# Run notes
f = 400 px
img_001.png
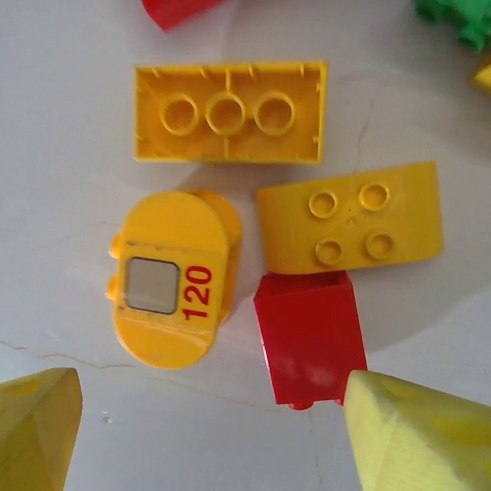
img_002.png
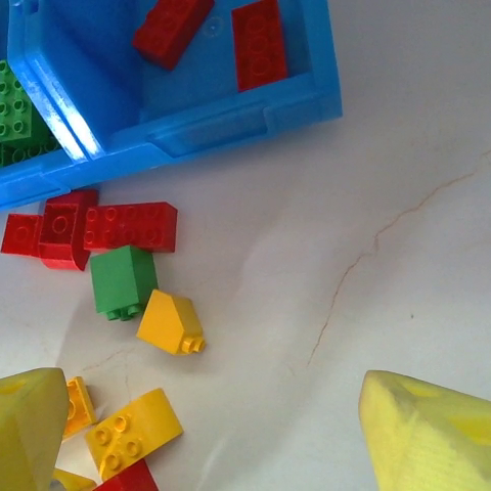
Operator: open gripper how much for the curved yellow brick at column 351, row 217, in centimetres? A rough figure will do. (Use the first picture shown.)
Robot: about 3cm
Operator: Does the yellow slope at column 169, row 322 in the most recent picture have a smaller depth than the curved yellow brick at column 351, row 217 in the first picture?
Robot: no
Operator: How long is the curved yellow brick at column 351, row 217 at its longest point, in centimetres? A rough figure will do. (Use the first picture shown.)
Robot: about 6cm
